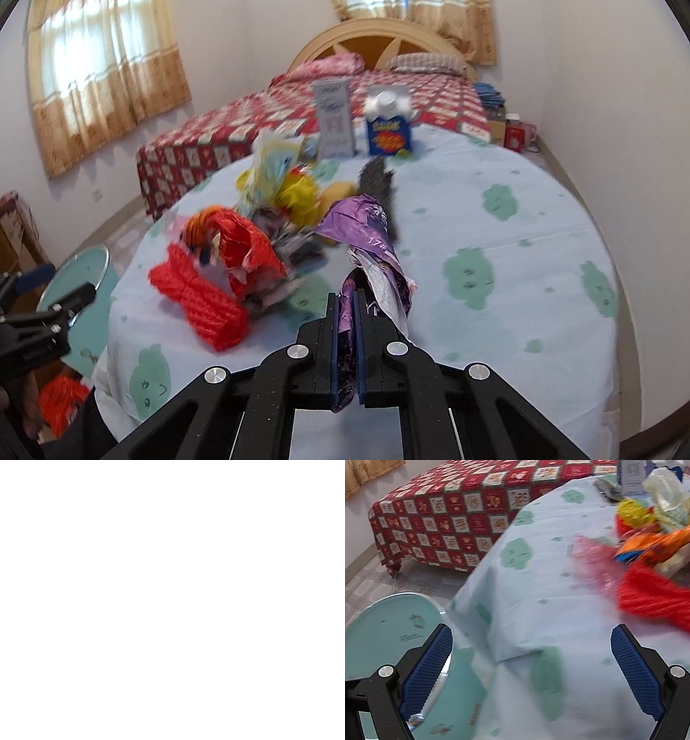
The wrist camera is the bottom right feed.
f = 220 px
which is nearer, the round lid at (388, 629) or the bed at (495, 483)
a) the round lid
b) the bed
a)
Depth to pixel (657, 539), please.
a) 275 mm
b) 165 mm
b)
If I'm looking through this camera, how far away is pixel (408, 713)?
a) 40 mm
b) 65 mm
b)
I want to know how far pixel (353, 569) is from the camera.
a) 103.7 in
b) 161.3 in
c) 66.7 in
c)
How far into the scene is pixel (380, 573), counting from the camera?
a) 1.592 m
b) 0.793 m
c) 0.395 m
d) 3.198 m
a)
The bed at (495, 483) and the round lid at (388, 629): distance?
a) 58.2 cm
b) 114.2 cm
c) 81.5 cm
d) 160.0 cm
a)
